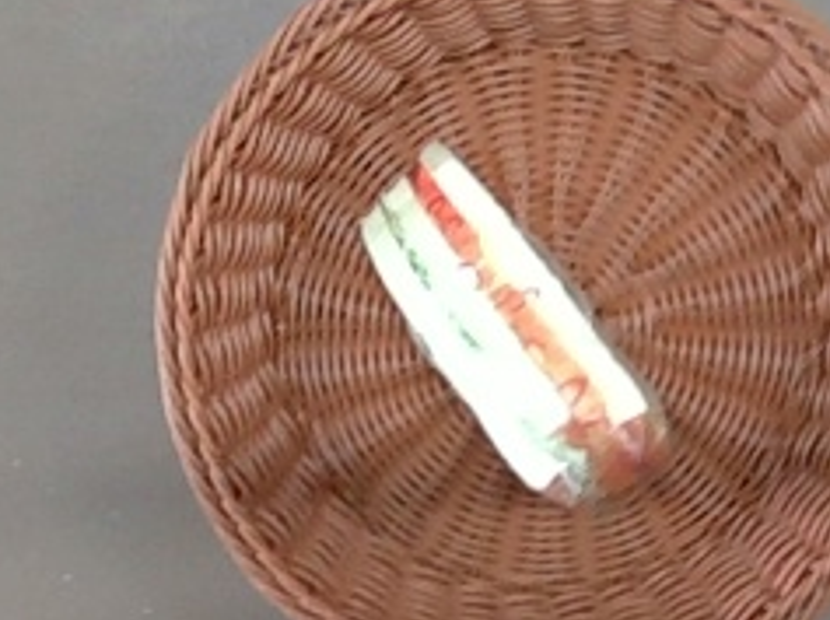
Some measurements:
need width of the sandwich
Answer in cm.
5.2 centimeters
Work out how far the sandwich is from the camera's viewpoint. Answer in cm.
46.1 centimeters from the camera.
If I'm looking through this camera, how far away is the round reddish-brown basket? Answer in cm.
Close to 53.6 centimeters.
